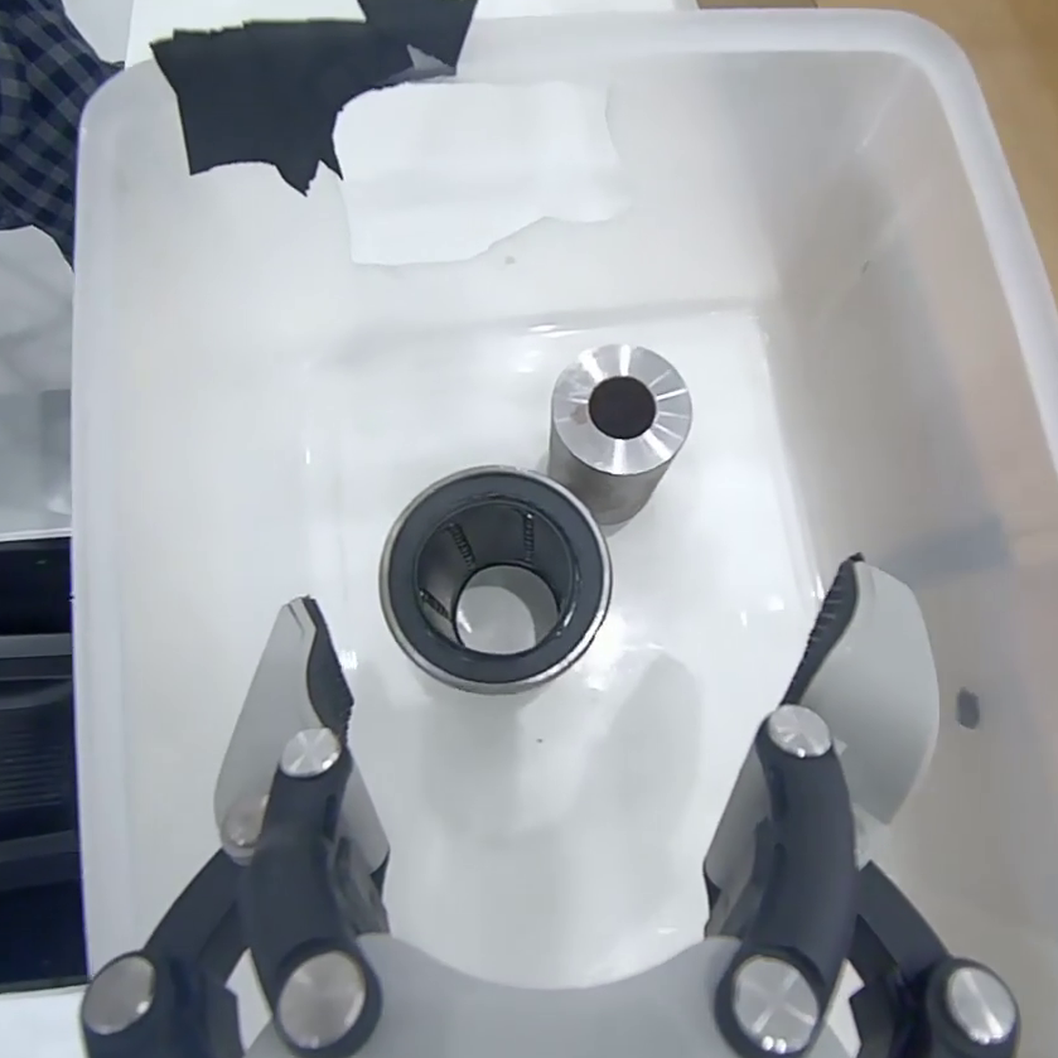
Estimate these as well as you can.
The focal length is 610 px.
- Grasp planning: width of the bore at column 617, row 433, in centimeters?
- about 1.8 cm
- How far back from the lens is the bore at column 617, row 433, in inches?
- about 6.3 in
